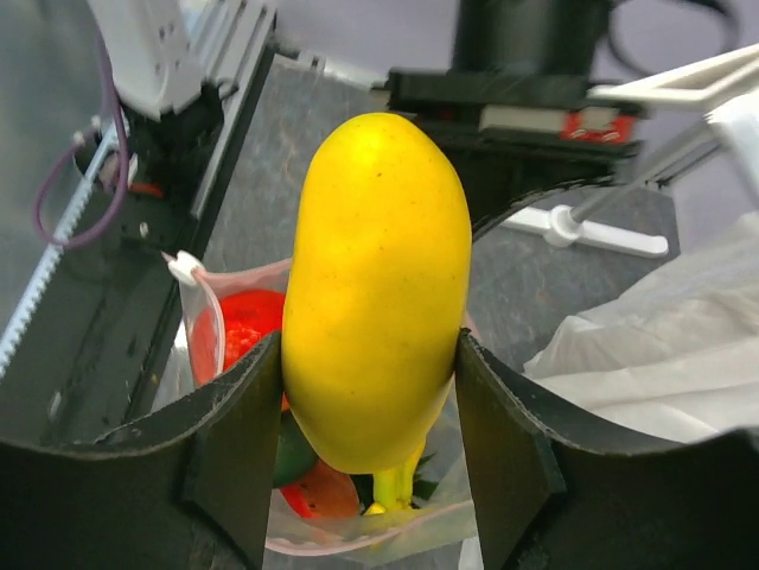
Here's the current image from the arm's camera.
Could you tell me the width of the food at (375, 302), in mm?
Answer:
49 millimeters
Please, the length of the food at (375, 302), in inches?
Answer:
4.2 inches
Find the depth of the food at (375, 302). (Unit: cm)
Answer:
11.5 centimeters
